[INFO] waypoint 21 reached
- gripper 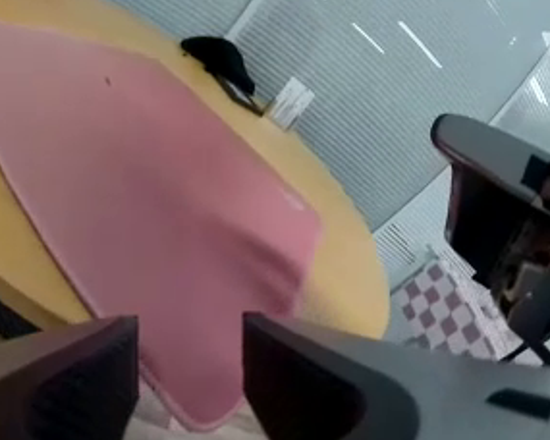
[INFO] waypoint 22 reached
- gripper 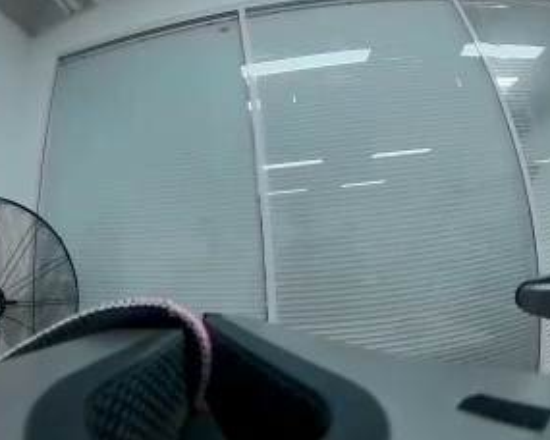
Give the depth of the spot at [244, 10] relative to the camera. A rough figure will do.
119 cm
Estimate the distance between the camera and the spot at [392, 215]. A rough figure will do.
108 cm
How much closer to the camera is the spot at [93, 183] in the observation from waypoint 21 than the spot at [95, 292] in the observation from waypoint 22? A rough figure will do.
86 cm
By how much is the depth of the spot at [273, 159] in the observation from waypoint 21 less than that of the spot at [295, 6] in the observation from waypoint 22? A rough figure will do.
68 cm
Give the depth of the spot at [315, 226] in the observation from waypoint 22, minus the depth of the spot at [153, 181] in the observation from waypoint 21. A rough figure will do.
86 cm
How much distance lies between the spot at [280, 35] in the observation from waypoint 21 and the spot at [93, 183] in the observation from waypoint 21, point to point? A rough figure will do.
100 cm
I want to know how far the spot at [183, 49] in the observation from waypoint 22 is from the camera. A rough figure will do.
117 cm
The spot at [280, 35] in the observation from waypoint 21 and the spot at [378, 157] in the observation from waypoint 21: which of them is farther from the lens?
the spot at [378, 157] in the observation from waypoint 21
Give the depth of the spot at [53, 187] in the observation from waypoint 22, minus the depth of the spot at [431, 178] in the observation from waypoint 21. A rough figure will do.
-26 cm
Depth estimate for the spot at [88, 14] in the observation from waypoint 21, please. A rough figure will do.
40 cm
